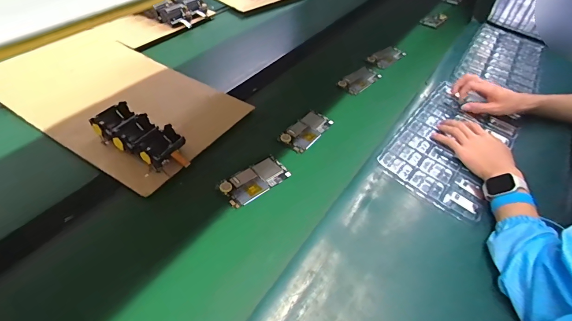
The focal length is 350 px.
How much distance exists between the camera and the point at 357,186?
24.73 inches

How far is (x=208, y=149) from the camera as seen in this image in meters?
0.624

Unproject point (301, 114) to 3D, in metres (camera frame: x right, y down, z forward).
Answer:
(0.032, -0.098, 0.731)

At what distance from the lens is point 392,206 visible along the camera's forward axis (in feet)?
1.943

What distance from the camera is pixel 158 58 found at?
2.912 feet

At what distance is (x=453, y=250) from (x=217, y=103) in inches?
19.63

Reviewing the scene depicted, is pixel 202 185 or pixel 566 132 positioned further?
pixel 566 132

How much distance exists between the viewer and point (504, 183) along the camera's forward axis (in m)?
0.581

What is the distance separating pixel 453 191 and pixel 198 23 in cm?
78.6

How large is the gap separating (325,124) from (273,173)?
0.582 ft

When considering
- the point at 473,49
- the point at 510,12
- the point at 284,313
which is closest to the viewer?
the point at 284,313

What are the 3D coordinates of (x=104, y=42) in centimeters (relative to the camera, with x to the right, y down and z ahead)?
(-43.8, -28.5, 83.2)

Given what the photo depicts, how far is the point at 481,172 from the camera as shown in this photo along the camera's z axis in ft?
2.124

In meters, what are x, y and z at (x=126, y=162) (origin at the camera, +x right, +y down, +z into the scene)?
(-0.273, 0.003, 0.590)

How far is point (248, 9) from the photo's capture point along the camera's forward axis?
3.511 feet

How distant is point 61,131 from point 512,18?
4.235ft

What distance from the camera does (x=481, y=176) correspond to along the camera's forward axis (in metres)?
0.648

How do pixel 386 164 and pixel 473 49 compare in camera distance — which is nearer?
pixel 386 164

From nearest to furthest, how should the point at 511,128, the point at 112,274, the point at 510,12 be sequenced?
the point at 112,274
the point at 511,128
the point at 510,12

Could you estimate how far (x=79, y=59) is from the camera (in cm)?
80.4

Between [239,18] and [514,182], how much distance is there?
0.847 m

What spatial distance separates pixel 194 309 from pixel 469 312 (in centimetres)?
38.5

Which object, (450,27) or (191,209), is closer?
(191,209)
